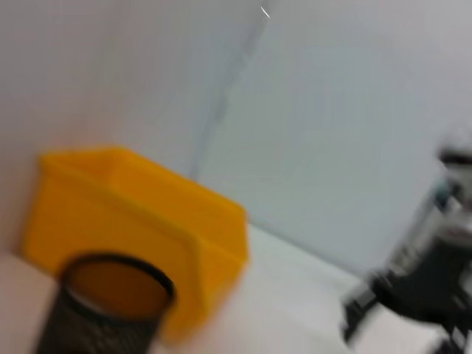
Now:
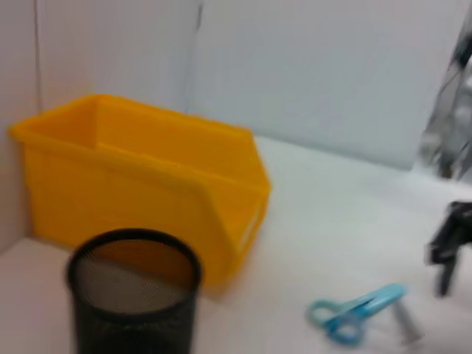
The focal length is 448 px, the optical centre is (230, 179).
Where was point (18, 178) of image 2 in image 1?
[30, 199]
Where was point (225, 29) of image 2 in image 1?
[237, 124]
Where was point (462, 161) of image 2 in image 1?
hidden
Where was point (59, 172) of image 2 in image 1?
[70, 202]
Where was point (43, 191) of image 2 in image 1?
[49, 216]
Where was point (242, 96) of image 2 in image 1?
[239, 185]
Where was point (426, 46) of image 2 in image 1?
[408, 179]
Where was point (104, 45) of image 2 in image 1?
[135, 109]
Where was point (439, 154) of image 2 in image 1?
hidden
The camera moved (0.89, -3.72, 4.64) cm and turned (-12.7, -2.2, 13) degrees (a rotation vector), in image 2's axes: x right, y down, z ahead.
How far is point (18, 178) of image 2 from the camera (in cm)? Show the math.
Match in image 1: (30, 199)
Lens distortion: small
With the camera's turn undone = (30, 199) rotated by (12.7, 2.2, -13) degrees = (48, 143)
Parallax in y = 143 − 178 = -35 px
Pixels from centre = 143 − 179 = -36 px
Depth = (focal length × move down − pixels from centre × move ahead) ÷ parallax = (448 × (-3.72) − (-36) × 4.64) ÷ (-35) = (-1666.56 − (-167.04)) ÷ (-35) = -1499.52 ÷ (-35) = 42.8 cm
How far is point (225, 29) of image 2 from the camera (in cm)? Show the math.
Match in image 1: (237, 124)
Lens distortion: small
With the camera's turn undone = (237, 124) rotated by (12.7, 2.2, -13) degrees = (230, 17)
Parallax in y = 17 − 29 = -12 px
Pixels from centre = 17 − 179 = -162 px
Depth = (focal length × move down − pixels from centre × move ahead) ÷ parallax = (448 × (-3.72) − (-162) × 4.64) ÷ (-12) = (-1666.56 − (-751.68)) ÷ (-12) = -914.88 ÷ (-12) = 76.2 cm
